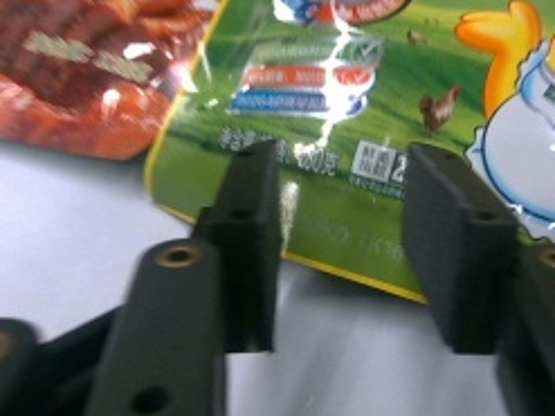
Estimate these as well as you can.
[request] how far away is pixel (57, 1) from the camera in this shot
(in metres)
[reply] 0.178
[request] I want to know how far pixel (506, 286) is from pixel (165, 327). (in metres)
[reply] 0.053
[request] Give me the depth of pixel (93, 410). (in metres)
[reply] 0.051
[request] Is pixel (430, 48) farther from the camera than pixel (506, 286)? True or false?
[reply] true
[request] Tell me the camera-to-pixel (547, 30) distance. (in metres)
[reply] 0.127
